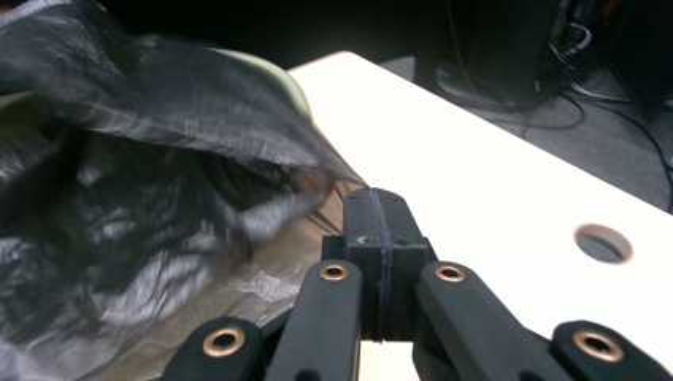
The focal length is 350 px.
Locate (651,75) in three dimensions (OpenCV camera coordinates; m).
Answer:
(1.239, -0.451, 1.347)

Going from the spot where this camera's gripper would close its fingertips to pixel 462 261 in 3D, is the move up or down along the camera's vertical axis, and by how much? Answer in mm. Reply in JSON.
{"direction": "down", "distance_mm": 62}

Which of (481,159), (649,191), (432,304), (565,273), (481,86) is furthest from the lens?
(481,86)

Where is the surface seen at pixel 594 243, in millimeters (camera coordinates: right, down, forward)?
(253, 52, 335)

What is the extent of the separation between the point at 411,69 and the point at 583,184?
1.432 m

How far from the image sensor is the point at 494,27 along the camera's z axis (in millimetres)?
1423

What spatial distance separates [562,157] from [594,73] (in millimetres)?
702

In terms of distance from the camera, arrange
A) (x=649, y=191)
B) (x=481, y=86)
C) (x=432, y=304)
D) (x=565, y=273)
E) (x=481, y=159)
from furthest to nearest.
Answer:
(x=481, y=86) → (x=649, y=191) → (x=481, y=159) → (x=565, y=273) → (x=432, y=304)

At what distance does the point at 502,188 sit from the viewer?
1.300 ft

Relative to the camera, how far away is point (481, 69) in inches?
61.27

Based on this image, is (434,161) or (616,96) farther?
(616,96)

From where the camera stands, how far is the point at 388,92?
0.568m

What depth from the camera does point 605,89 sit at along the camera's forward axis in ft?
5.645

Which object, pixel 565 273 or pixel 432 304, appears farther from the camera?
pixel 565 273

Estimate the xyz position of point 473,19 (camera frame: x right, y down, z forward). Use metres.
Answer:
(0.581, -0.720, 1.448)

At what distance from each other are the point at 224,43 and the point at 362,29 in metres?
0.566

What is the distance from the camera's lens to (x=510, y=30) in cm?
140.0

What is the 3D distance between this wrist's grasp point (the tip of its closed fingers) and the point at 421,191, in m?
0.306

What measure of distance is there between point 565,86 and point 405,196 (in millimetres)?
1754

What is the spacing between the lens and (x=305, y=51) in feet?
4.336

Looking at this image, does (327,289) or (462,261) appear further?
(462,261)

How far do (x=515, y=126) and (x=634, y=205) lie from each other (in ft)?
4.530

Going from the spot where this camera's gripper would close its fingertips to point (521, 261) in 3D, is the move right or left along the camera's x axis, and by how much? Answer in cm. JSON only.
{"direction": "right", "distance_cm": 16.8}

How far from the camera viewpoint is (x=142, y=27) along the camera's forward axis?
3.329ft

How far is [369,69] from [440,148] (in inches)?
10.15

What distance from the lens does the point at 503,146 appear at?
448 mm

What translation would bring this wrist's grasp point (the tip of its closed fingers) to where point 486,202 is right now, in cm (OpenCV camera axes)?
(15.8, 0.7, 27.0)
